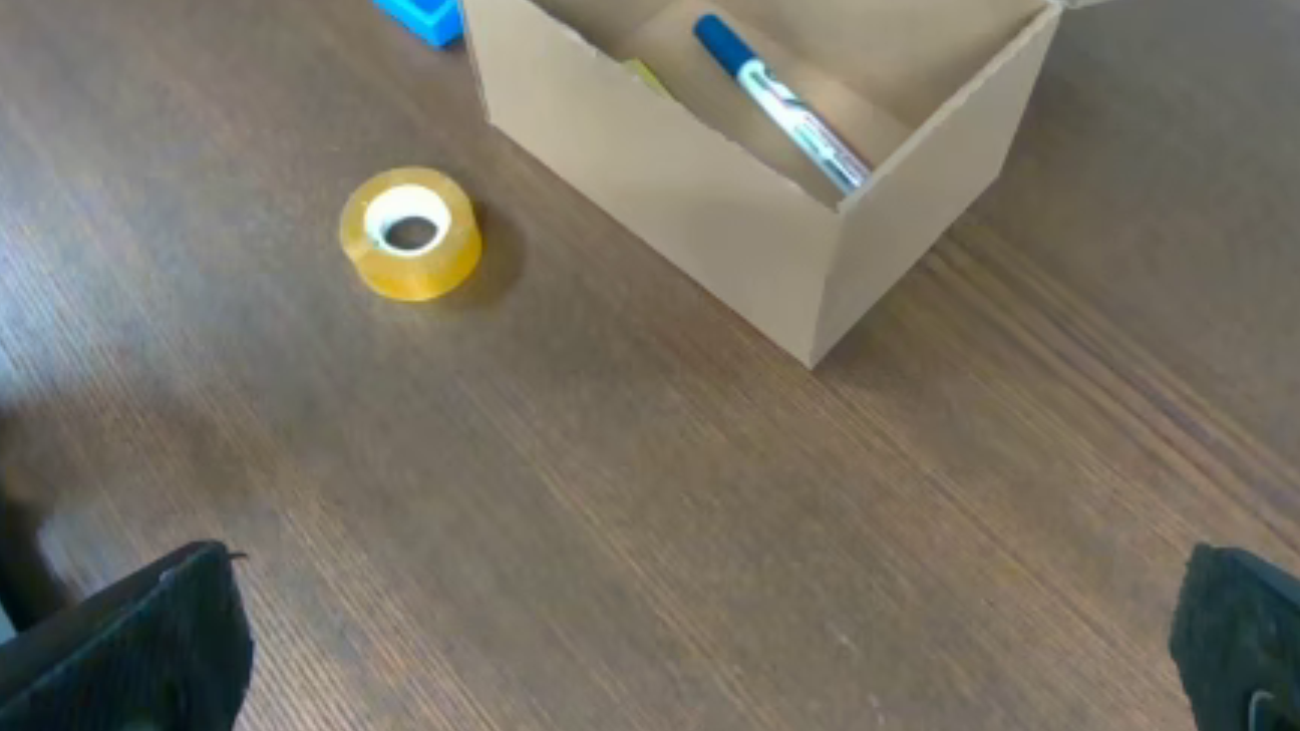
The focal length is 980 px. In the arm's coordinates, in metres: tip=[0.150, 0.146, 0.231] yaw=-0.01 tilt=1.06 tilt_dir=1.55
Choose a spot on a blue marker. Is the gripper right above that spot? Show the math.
Blue marker: pixel (783, 106)
Spot straight below the gripper: below the image
Offset right in the image ≈ 0.030 m
Offset up in the image ≈ 0.283 m
Image right, in the arm's axes = (cos(yaw), sin(yaw)) = (cos(-0.01), sin(-0.01)) = (1.000, -0.010)
Image up, in the arm's axes = (-sin(yaw), cos(yaw)) = (0.010, 1.000)
Move = offset right × image right + offset up × image up = 0.030 × (1.000, -0.010) + 0.283 × (0.010, 1.000) = (0.033, 0.283) m
Target = tip + move = (0.150, 0.146) + (0.033, 0.283) = (0.183, 0.429) m
Length of the move = √(0.033² + 0.283²) = 0.285 m
Lined up (within 0.02 m)? 0.285 ≥ 0.02, so no
